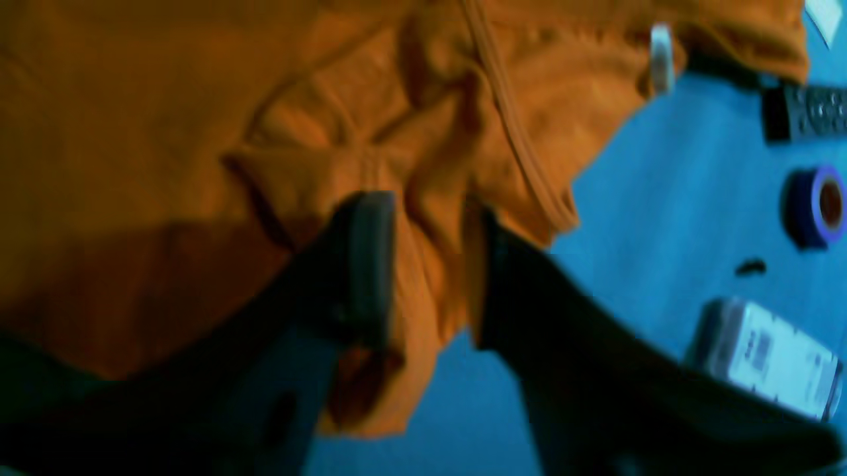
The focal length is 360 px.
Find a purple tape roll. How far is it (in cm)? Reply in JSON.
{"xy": [816, 199], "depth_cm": 22.8}
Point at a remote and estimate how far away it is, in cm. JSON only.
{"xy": [804, 108], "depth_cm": 23.0}
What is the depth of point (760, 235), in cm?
23.2
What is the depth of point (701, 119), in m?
0.22
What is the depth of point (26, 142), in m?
0.13
